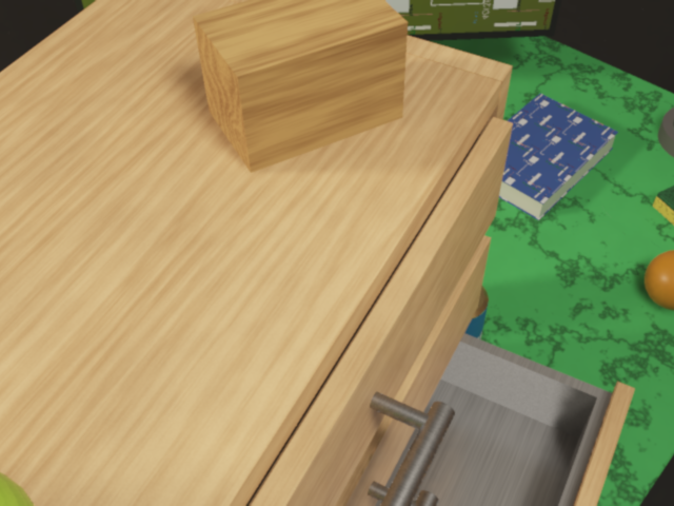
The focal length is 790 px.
The book at (550,154) and point (372,106): which of them is farther from the lens?
Answer:
The book at (550,154).
Which one is more in the foreground, the block at (300,73) or point (663,0)?
Answer:
The block at (300,73).
Find the depth of point (509,187). [mm]
Answer:
1007 mm.
closer one? point (240,309) / point (647,205)
Answer:
Point (240,309).
In terms of distance from the camera, does point (209,341) exceed point (82,108)? (yes/no)
Answer:
No.
If you measured straight from the book at (550,154) to the block at (300,73) with a ruler, what would you get? [mm]
Answer:
751 mm.
